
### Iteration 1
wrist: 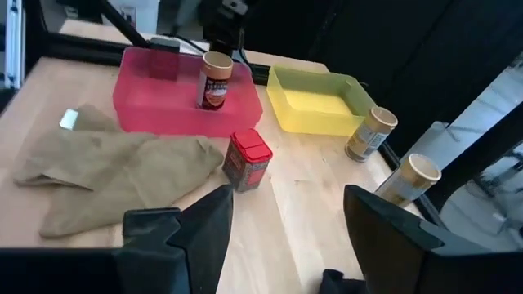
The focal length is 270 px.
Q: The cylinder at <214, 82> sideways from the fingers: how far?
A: 103 mm left

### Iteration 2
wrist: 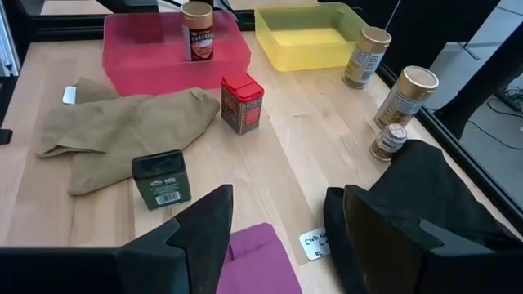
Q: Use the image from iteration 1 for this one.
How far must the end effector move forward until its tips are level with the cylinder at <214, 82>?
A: 410 mm
